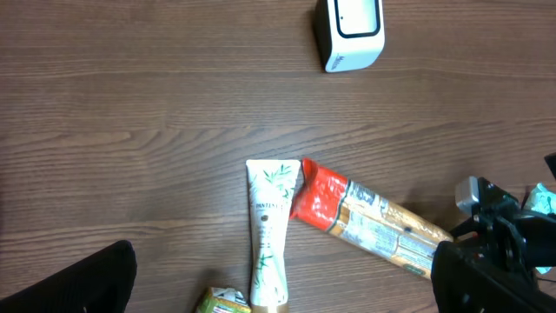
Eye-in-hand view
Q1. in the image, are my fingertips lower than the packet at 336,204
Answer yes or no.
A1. Yes.

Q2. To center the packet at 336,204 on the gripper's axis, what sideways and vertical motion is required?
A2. Move 7.8 cm right and 15.8 cm down.

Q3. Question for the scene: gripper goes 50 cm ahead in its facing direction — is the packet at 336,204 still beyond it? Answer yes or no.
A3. no

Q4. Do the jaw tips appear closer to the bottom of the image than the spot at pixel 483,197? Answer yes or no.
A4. Yes.

